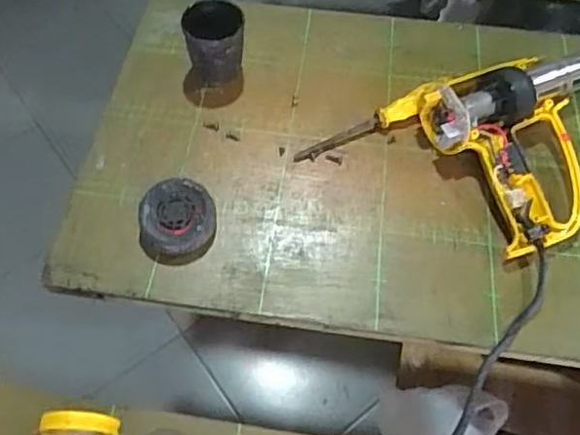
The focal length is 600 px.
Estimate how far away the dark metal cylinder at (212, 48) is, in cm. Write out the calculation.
Edges: (212, 0), (212, 87)
Actual span: about 9.7 cm
Span in the image = 87 - 0 = 87 px
Depth = focal length * actual span / span in the image = 600 * 9.7 / 87 = 66.9 cm
